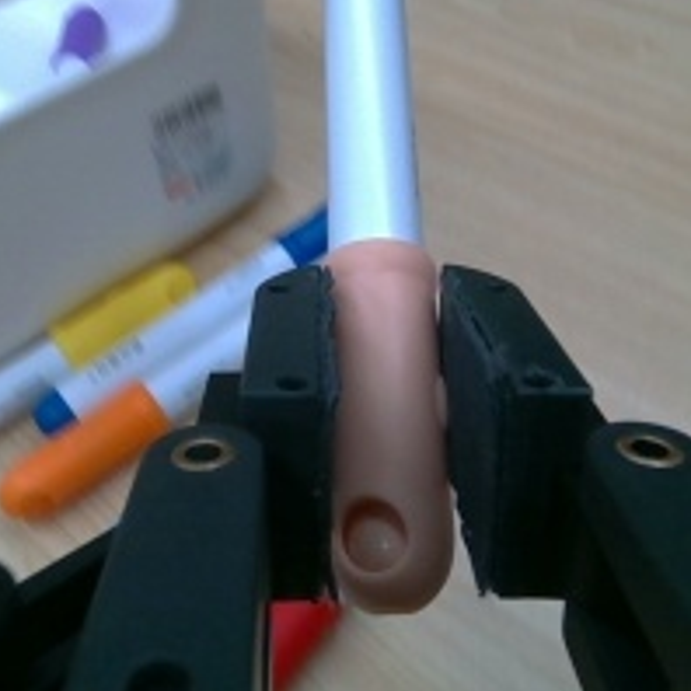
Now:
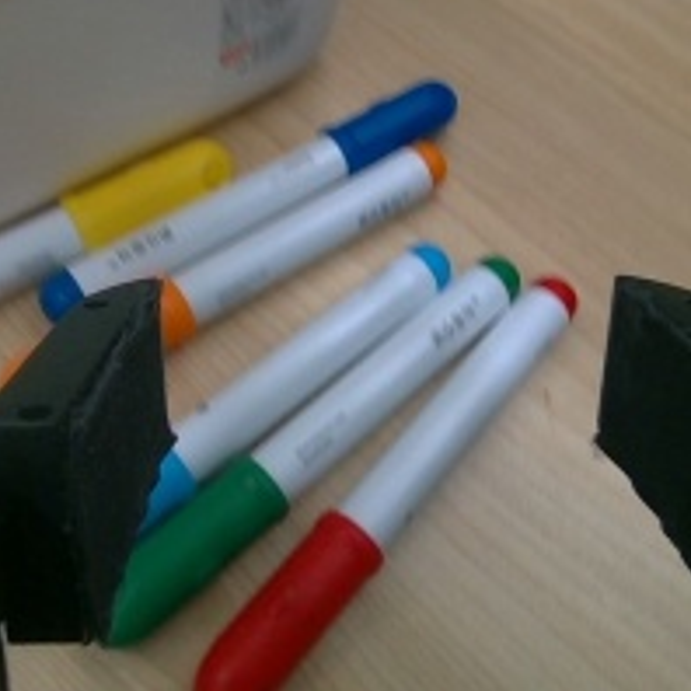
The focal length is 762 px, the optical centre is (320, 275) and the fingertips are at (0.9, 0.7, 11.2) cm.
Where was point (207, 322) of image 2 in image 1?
[176, 416]
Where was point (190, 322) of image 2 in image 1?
[160, 419]
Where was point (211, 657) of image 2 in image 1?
out of view
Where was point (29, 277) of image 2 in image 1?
[26, 400]
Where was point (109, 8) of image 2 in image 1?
[49, 166]
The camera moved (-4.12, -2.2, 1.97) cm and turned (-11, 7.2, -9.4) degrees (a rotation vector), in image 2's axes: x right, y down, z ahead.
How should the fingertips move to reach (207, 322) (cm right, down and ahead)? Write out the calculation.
Same point in image 1: (176, 416)
Lens distortion: small
Corrected for the turn = (176, 416) rotated by (11, -7.2, 9.4) degrees = (67, 237)
Shift in x = 67 - 207 = -140 px
Pixels from centre = 67 - 320 = -253 px
Depth = (focal length · move right - pixels from centre · move ahead) / shift = (762 · (-4.12) - (-253) · 1.97) / (-140) = (-3139.44 - (-498.41)) / (-140) = -2641.03 / (-140) = 18.9 cm
Right of the camera = (x - centre x) · depth / focal length = (207 - 320) · 18.9 / 762 = -2.8 cm
Down from the camera = (y - centre y) · depth / focal length = (322 - 275) · 18.9 / 762 = 1.2 cm
Offset = (right, down, depth) - fingertips = (-2.8, 1.2, 18.9) - (0.9, 0.7, 11.2) = (-3.7, 0.5, 7.7) cm
Between the fingers? no
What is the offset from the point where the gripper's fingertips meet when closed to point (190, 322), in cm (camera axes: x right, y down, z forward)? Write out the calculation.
Same point in image 1: (160, 419)
Lens distortion: small
Corrected for the turn = (160, 419) rotated by (11, -7.2, 9.4) degrees = (50, 237)
Shift in x = 50 - 190 = -140 px
Pixels from centre = 50 - 320 = -270 px
Depth = (focal length · move right - pixels from centre · move ahead) / shift = (762 · (-4.12) - (-270) · 1.97) / (-140) = (-3139.44 - (-531.9)) / (-140) = -2607.54 / (-140) = 18.6 cm
Right of the camera = (x - centre x) · depth / focal length = (190 - 320) · 18.6 / 762 = -3.2 cm
Down from the camera = (y - centre y) · depth / focal length = (322 - 275) · 18.6 / 762 = 1.1 cm
Offset = (right, down, depth) - fingertips = (-3.2, 1.1, 18.6) - (0.9, 0.7, 11.2) = (-4.1, 0.4, 7.4) cm
Between the fingers? no
